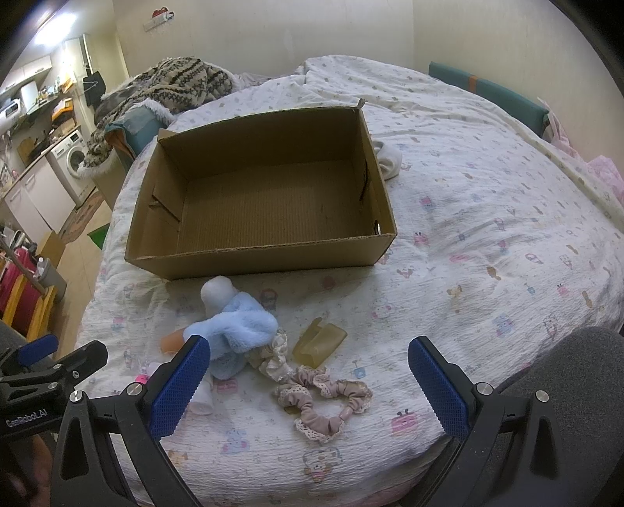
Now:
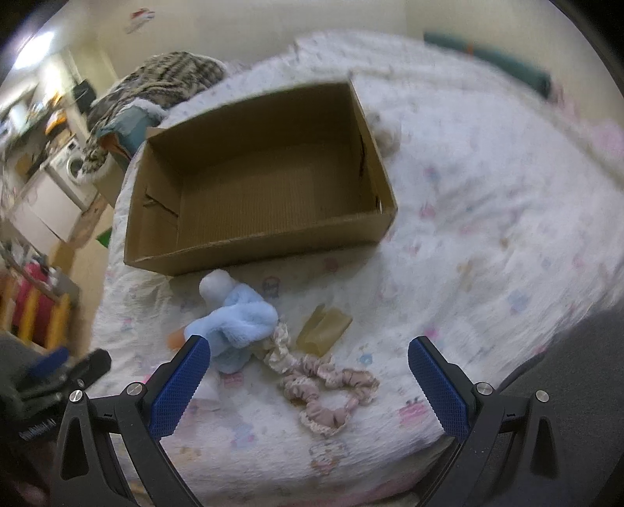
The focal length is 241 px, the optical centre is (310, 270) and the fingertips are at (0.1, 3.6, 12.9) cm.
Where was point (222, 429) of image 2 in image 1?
[213, 434]
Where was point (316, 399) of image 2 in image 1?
[311, 407]
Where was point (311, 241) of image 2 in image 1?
[311, 258]
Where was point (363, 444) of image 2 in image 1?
[355, 452]
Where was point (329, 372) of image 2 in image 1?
[324, 382]
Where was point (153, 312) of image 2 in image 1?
[147, 313]
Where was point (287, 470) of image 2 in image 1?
[279, 477]
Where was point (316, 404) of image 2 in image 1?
[311, 412]
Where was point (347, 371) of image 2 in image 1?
[341, 381]
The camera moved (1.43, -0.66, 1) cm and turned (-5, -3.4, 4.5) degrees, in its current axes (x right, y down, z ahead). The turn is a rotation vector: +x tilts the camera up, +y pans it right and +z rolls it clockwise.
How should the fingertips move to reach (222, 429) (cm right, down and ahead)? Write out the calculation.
Same point in image 1: (213, 434)
Lens distortion: significant, but it mostly cancels in the depth
Corrected for the turn = (213, 434) rotated by (5, 3.4, -4.5) degrees = (245, 408)
Parallax in x = 245 - 222 = 23 px
Pixels from centre = 245 - 310 = -65 px
Depth = (focal length · move right - pixels from centre · move ahead) / parallax = (241 · 1.43 - (-65) · 1) / 23 = (344.63 - (-65)) / 23 = 409.63 / 23 = 17.8 cm
Right of the camera ≈ -8.2 cm
Down from the camera ≈ 14.9 cm
Offset = (right, down, depth) - fingertips = (-8.2, 14.9, 17.8) - (0.1, 3.6, 12.9) = (-8.3, 11.3, 4.9) cm
Would closing now pinch that exact spot? no
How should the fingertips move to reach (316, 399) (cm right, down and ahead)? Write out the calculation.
Same point in image 1: (311, 407)
Lens distortion: too large to triangulate
Depth ≈ 16.7 cm
Right of the camera ≈ 0.5 cm
Down from the camera ≈ 10.0 cm
Offset = (right, down, depth) - fingertips = (0.5, 10.0, 16.7) - (0.1, 3.6, 12.9) = (0.4, 6.4, 3.8) cm
Would closing now pinch that exact spot? no
